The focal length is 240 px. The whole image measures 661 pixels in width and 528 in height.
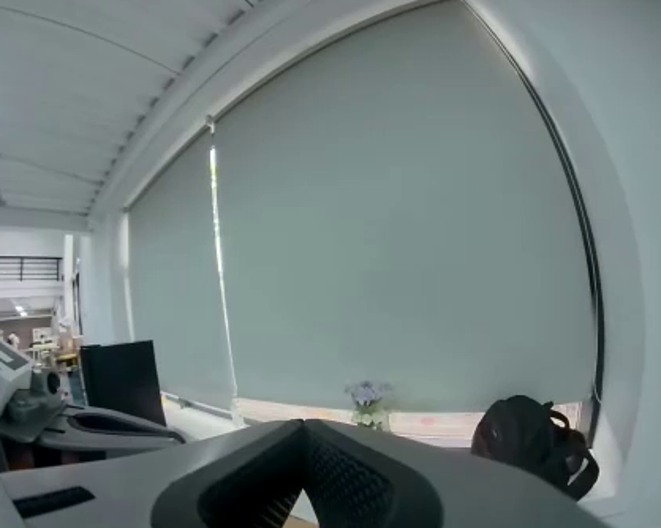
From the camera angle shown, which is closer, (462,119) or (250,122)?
(462,119)

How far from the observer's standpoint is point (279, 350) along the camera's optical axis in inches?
44.38

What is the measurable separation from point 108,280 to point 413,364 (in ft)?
10.19

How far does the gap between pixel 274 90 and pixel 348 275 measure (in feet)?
3.97

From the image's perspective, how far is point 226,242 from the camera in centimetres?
136.8

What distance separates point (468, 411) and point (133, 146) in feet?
9.89

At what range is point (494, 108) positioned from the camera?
797 millimetres

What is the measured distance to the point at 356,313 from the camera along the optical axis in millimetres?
974

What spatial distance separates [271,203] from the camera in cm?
122.6

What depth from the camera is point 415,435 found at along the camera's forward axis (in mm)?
911

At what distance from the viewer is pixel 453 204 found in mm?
852

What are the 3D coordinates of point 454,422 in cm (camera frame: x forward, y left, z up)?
(86.3, -56.9, -67.9)

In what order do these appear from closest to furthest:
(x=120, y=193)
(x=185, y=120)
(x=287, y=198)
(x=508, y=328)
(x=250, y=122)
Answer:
(x=508, y=328) → (x=287, y=198) → (x=250, y=122) → (x=185, y=120) → (x=120, y=193)

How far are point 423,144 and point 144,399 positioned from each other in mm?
1790

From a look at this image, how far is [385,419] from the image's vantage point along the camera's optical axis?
78.7 cm

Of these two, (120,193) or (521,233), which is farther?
(120,193)

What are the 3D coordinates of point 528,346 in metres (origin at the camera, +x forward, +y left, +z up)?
(0.684, -0.702, -0.262)

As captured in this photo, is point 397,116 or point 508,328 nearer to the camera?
point 508,328

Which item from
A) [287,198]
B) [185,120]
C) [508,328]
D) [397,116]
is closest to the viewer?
[508,328]

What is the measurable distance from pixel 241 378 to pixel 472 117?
1699 millimetres

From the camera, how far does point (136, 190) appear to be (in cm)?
205.4

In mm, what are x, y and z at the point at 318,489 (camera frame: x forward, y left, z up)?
(72, 3, -91)

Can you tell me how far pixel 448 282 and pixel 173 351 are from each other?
77.72 inches
